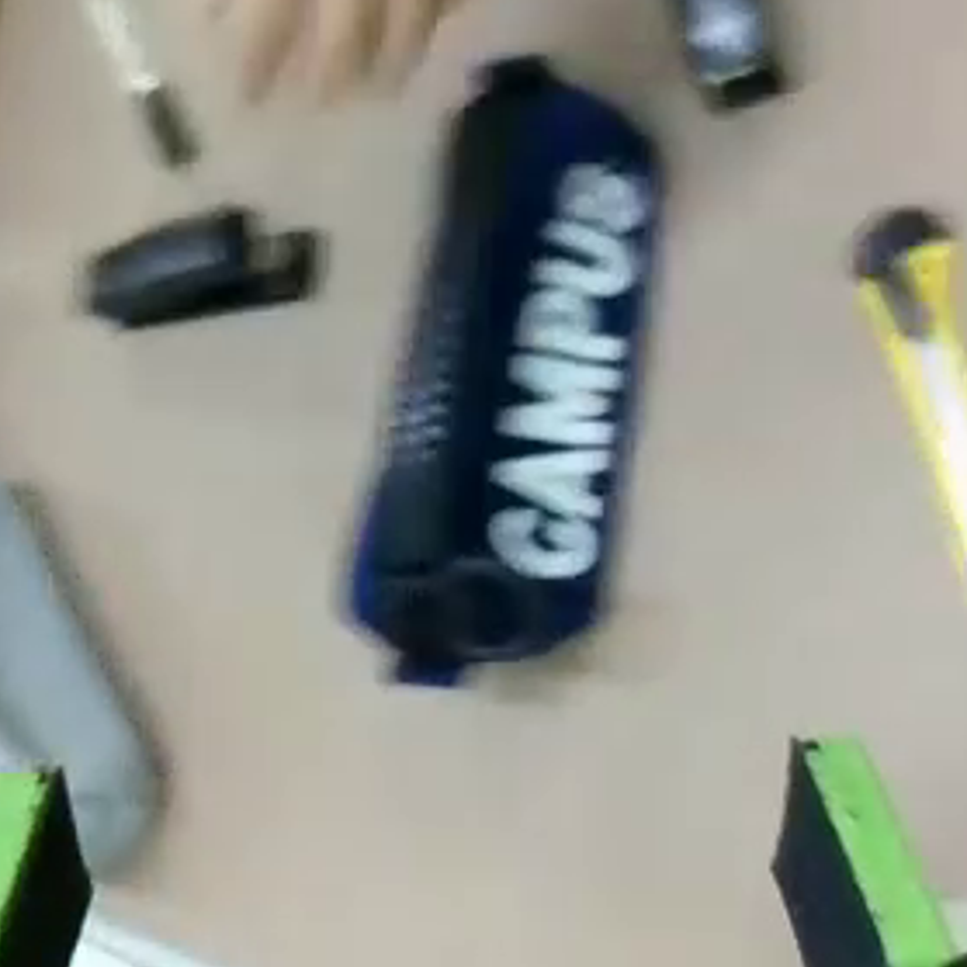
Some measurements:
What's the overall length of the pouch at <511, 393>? ~0.22 m
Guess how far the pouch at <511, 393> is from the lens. ~0.43 m
